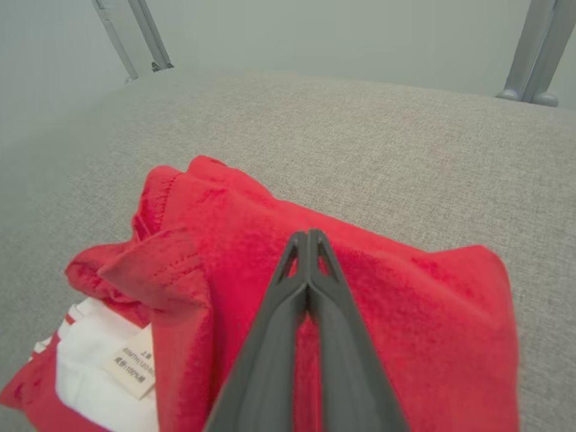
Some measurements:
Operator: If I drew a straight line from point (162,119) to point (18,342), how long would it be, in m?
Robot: 0.255 meters
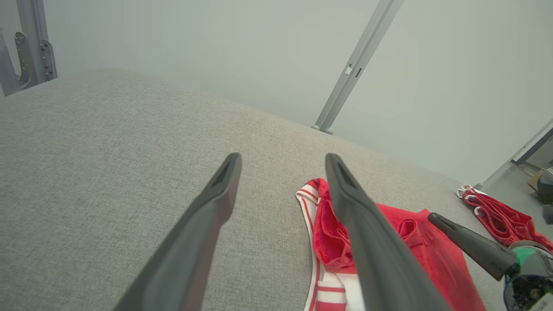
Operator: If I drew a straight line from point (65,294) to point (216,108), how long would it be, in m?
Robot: 0.312 meters
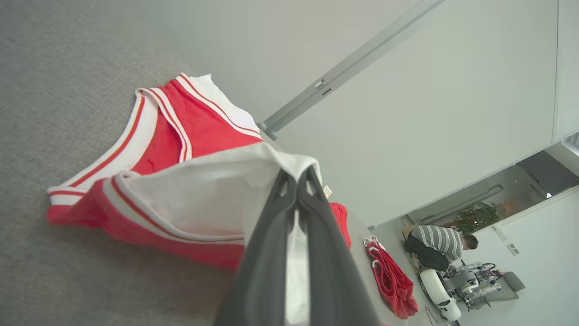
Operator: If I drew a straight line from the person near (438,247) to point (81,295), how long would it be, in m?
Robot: 3.050 meters
